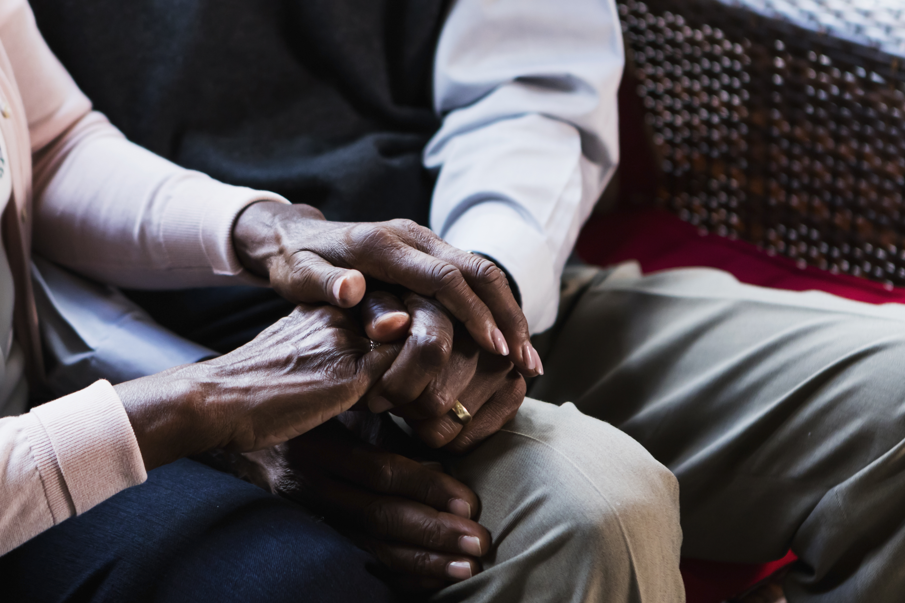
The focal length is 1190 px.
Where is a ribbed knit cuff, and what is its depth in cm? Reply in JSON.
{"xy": [85, 449], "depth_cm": 68.3}
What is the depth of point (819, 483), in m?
0.838
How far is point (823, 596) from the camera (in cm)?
82.9
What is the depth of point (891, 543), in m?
0.804
